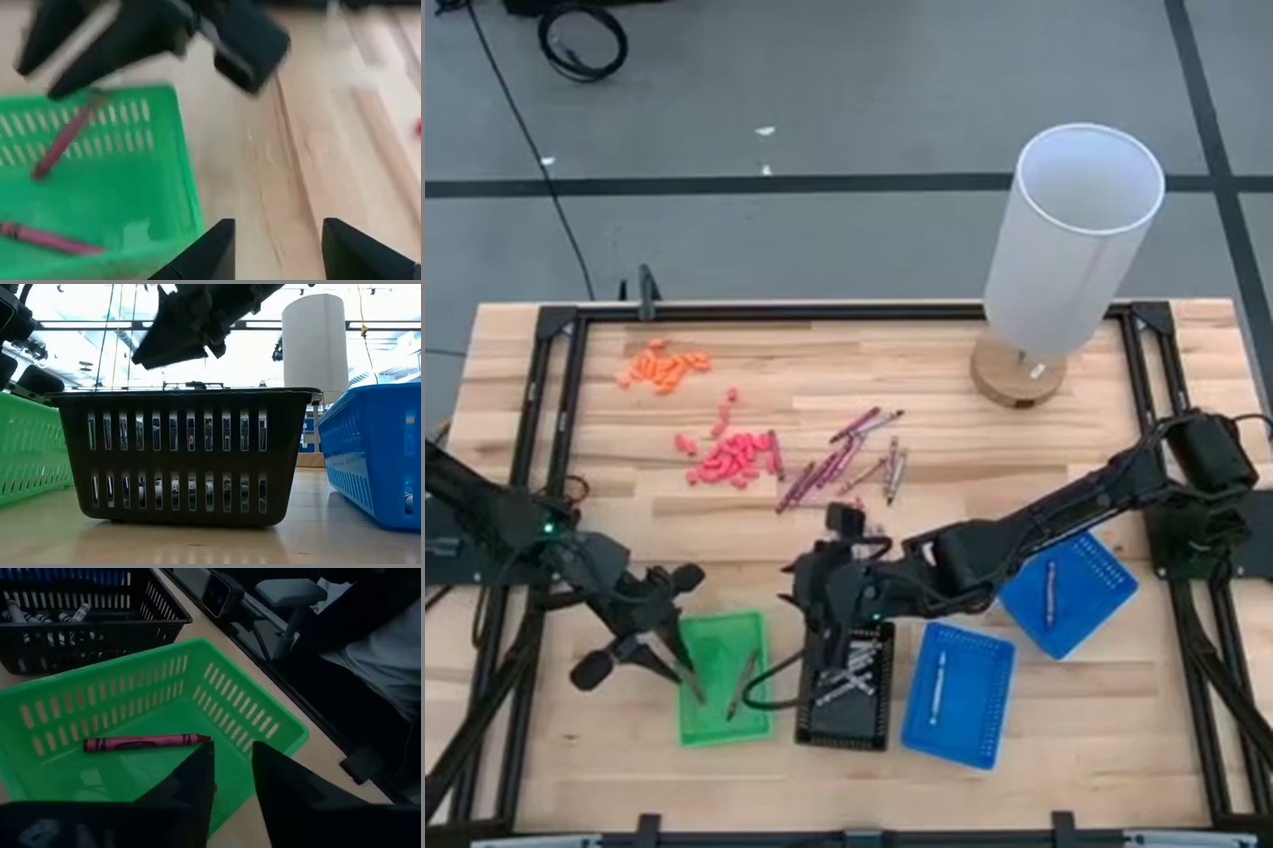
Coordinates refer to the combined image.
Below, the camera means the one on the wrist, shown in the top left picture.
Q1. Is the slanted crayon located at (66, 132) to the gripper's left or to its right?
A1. Left

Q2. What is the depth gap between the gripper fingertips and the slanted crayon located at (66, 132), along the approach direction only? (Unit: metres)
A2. 0.137 metres

